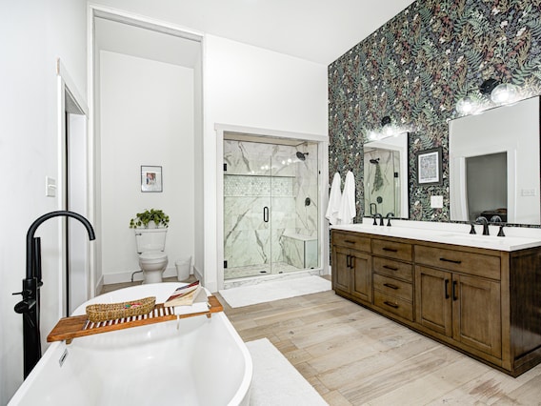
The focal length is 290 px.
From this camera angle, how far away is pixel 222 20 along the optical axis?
3.46 metres

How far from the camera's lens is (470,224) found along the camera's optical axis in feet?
8.46

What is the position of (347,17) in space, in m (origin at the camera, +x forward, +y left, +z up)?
(3.37, -0.91, 2.19)

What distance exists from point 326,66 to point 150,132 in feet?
9.66

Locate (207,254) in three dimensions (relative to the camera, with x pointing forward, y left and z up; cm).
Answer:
(375, 83, -68)

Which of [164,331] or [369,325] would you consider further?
[369,325]

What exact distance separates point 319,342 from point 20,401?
1.98 metres

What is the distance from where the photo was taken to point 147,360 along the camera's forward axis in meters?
1.62

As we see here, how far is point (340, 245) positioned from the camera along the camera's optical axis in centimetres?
342

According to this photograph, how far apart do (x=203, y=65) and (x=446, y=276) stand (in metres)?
3.59

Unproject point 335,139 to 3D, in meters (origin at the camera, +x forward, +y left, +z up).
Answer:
(4.39, -1.01, 0.97)

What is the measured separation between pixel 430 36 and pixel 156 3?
295 centimetres

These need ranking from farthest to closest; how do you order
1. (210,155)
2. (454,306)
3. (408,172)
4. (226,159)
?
(226,159)
(210,155)
(408,172)
(454,306)

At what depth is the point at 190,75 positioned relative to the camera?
4624mm

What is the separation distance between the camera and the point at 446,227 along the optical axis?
278cm

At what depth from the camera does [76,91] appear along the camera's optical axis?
8.03ft

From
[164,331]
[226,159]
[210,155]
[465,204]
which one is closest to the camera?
[164,331]

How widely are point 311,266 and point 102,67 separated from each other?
4.28 metres

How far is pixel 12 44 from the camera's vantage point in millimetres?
1239

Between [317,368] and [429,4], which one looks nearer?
[317,368]

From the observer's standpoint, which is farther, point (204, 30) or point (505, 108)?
point (204, 30)

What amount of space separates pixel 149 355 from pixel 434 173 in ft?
9.55

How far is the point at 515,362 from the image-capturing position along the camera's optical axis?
1866 millimetres
